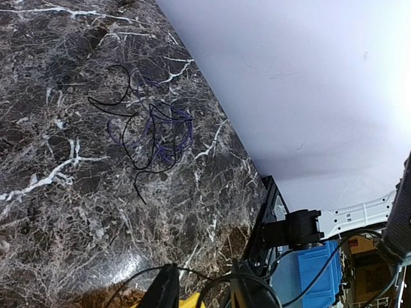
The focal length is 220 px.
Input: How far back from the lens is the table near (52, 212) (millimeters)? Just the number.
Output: 190
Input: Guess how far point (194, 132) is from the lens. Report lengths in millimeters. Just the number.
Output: 428
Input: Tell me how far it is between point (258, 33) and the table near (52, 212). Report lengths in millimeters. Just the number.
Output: 566
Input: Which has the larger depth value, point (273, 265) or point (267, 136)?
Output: point (267, 136)
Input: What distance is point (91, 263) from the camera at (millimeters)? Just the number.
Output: 202
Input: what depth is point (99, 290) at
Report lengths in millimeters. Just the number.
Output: 197
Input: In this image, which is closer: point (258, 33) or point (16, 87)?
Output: point (16, 87)
